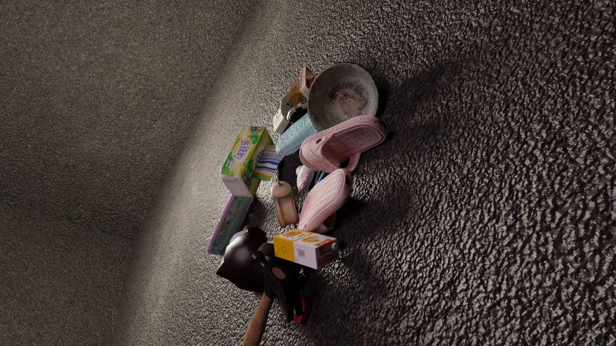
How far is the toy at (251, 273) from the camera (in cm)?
93.5
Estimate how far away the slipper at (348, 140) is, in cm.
87.3
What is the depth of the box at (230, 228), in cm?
135.0
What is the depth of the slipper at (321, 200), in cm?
87.8
